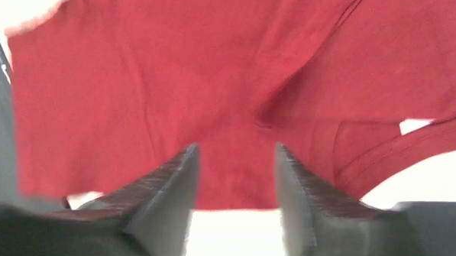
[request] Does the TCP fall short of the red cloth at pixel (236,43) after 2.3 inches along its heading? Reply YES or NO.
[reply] YES
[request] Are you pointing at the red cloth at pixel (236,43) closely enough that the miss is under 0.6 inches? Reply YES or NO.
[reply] NO
